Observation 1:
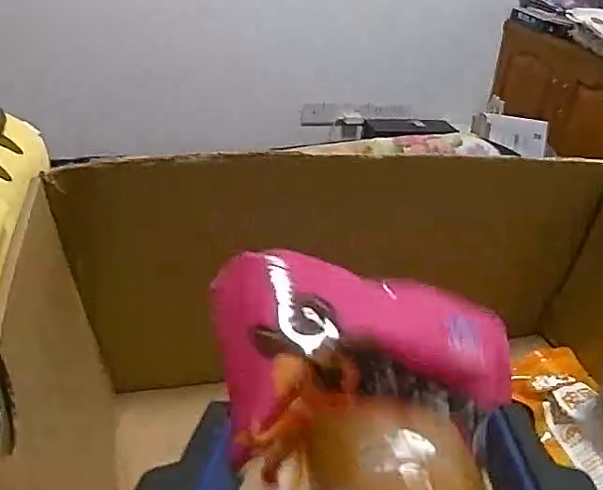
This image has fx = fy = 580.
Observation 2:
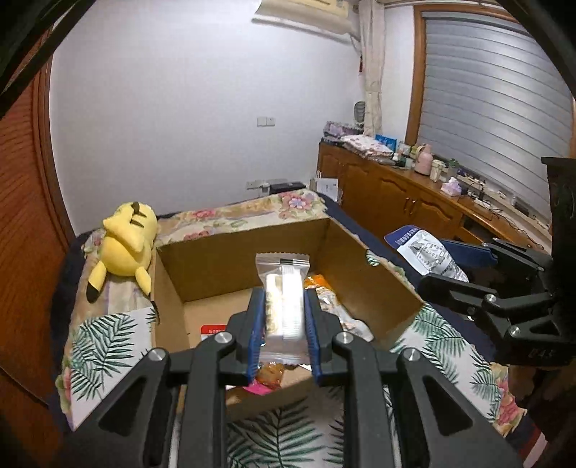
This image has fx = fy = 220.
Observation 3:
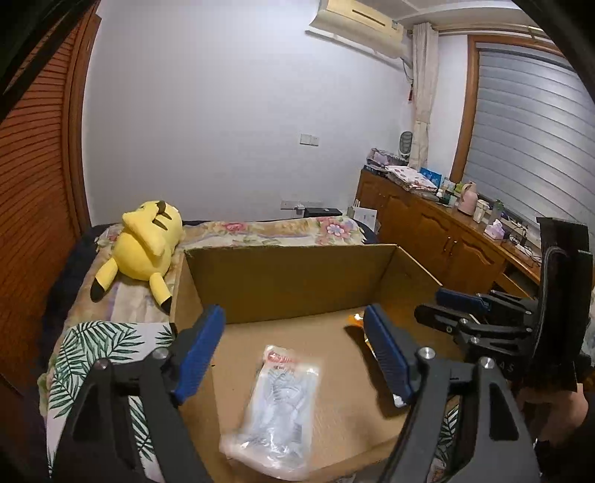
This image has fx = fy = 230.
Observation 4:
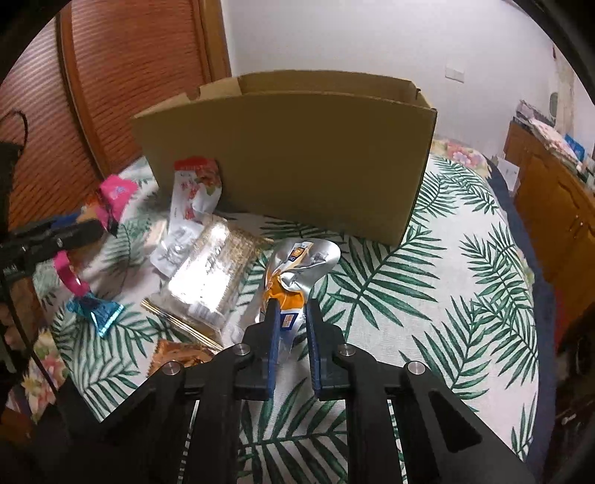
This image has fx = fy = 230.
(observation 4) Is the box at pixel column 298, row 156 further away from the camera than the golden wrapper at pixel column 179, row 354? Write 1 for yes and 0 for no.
1

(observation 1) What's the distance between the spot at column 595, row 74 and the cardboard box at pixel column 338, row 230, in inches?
67.4 inches

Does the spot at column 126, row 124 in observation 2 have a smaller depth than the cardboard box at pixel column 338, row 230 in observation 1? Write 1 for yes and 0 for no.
0

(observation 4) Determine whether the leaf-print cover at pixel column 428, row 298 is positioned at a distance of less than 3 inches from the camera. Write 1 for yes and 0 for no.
0

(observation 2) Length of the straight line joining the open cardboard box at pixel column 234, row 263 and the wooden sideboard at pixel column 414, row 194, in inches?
54.6 inches

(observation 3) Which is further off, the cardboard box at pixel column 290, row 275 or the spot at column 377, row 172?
the spot at column 377, row 172

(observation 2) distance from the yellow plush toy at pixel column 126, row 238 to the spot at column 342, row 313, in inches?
30.0 inches

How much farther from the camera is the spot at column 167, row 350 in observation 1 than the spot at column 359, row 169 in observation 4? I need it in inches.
5.0 inches

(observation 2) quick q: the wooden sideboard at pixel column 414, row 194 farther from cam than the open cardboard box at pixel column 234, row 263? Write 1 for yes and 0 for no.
1

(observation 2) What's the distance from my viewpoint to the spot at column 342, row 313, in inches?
14.5 inches

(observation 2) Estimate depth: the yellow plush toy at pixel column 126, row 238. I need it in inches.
26.1 inches

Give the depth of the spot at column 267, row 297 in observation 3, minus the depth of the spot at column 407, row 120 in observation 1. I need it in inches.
-72.8 inches

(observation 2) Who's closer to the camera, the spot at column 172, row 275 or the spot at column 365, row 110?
the spot at column 172, row 275

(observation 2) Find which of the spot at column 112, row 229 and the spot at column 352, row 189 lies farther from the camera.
the spot at column 352, row 189

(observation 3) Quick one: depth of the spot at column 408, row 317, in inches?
11.9 inches

